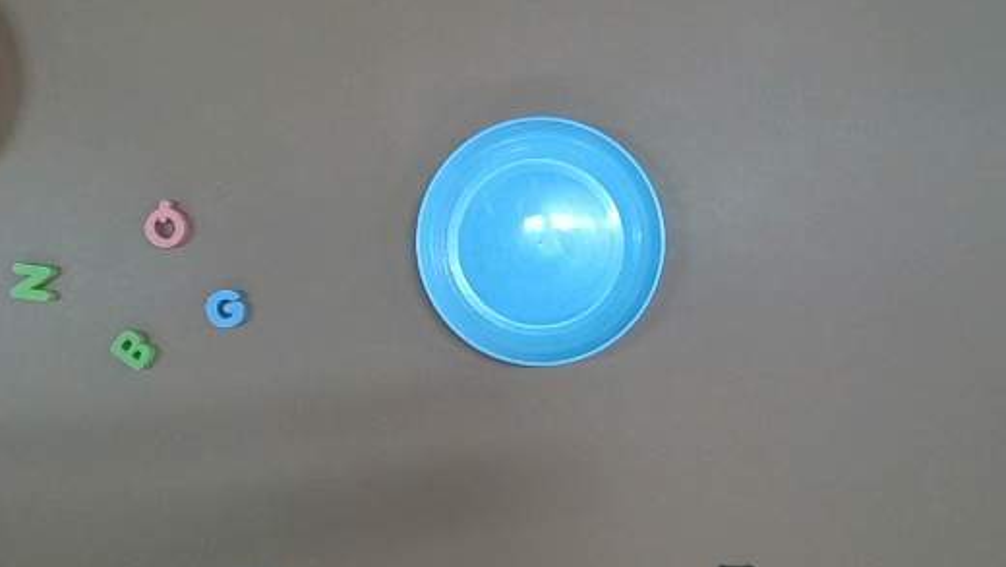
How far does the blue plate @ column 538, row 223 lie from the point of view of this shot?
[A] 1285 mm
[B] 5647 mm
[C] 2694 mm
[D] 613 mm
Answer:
D
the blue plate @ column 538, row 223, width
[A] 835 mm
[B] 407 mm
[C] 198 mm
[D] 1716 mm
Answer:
C
